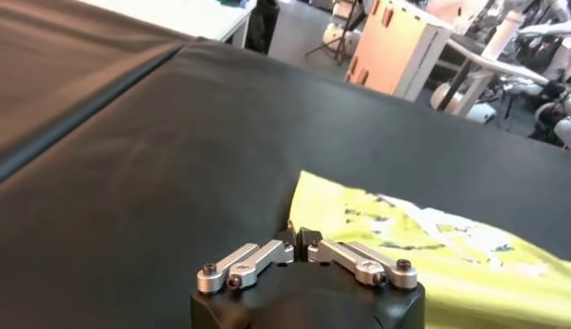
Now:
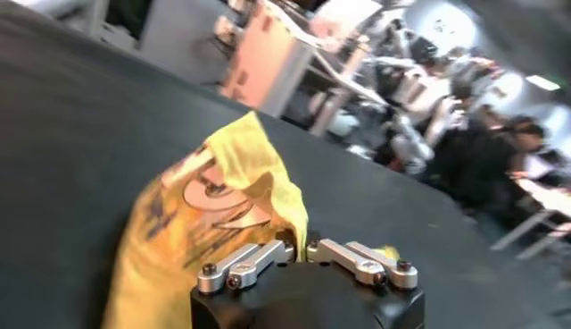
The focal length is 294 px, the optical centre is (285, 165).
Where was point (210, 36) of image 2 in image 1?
[319, 45]
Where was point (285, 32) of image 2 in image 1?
[414, 20]
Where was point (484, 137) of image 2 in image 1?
out of view
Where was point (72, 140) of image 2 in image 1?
[273, 137]
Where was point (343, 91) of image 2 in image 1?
[483, 74]
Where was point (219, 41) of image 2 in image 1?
[329, 49]
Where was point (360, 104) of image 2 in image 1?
[501, 87]
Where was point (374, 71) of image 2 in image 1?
[516, 46]
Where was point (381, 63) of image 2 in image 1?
[527, 35]
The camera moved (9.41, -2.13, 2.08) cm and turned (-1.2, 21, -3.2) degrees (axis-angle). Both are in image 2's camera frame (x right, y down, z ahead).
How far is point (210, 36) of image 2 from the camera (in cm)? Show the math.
In image 1: (319, 45)
Lens distortion: small
Without the rotation = (319, 45) rotated by (1.2, -21, 3.2) degrees = (217, 34)
Parallax in x = 217 − 210 = 7 px, too small to triangulate
Depth ≈ 364.1 cm
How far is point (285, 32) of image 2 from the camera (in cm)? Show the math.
In image 1: (414, 20)
Lens distortion: small
Without the rotation = (414, 20) rotated by (1.2, -21, 3.2) degrees = (307, 29)
Parallax in x = 307 − 285 = 22 px
Pixels from centre = 307 − 285 = 22 px
Depth = (focal length × move right − pixels from centre × move ahead) ÷ parallax = (294 × 9.41 − 22 × 2.08) ÷ 22 = (2766.54 − 45.76) ÷ 22 = 2720.78 ÷ 22 = 123.7 cm
